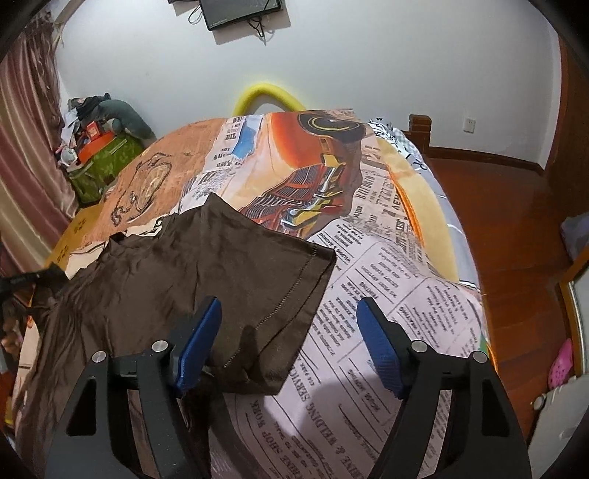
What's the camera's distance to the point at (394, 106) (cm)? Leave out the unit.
99.7
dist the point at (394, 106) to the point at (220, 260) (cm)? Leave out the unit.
130.9
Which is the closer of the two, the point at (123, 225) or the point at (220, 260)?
point at (220, 260)
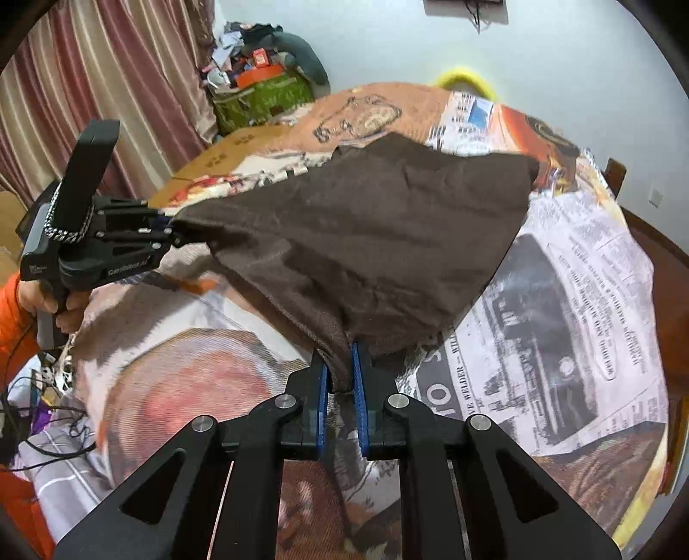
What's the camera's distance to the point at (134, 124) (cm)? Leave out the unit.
102.8
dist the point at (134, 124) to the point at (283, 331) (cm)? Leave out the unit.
177.6
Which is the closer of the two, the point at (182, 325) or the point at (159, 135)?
point at (182, 325)
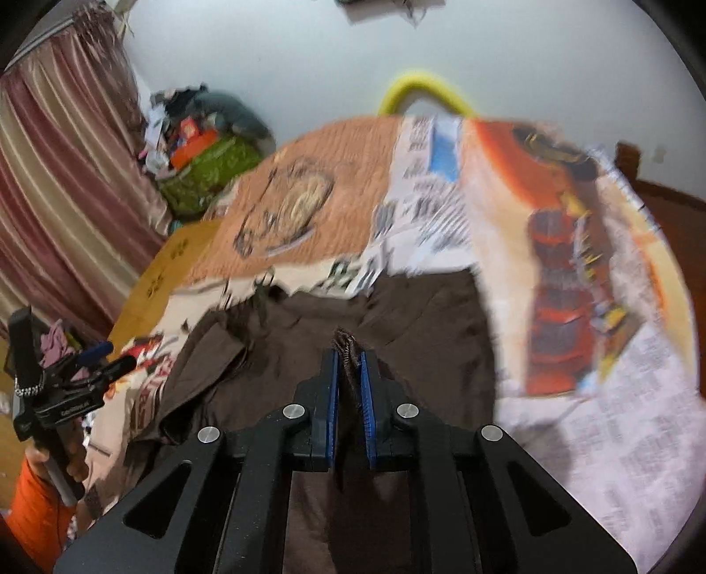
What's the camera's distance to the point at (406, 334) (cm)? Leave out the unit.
17.0
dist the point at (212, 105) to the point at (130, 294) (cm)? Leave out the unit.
106.2
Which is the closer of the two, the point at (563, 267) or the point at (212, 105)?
point at (563, 267)
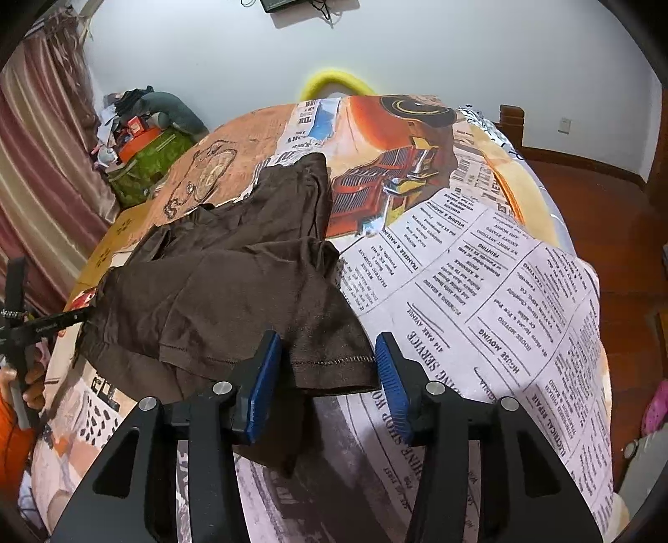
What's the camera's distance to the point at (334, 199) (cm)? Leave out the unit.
21.1
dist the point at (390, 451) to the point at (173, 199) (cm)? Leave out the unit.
64.4
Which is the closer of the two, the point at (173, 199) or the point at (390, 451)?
point at (390, 451)
